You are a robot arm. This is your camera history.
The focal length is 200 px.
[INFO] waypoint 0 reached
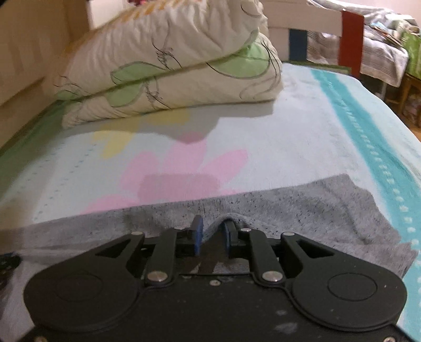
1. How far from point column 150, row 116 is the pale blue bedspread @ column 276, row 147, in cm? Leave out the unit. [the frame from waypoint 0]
26.9
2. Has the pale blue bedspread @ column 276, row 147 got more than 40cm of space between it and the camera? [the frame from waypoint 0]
No
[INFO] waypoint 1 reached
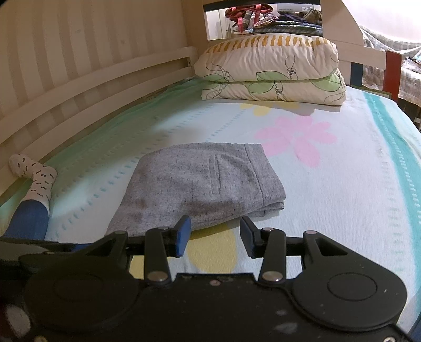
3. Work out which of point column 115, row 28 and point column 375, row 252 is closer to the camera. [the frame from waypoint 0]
point column 375, row 252
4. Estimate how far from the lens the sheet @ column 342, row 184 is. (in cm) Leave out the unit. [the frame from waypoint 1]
37.8
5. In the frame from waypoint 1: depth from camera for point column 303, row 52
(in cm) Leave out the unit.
59.5
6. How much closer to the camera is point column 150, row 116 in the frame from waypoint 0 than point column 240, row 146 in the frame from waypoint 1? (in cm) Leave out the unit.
7.0
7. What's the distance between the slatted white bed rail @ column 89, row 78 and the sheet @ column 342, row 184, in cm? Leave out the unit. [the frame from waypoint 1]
98.5
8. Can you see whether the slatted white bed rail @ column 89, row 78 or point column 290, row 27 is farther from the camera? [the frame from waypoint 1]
point column 290, row 27
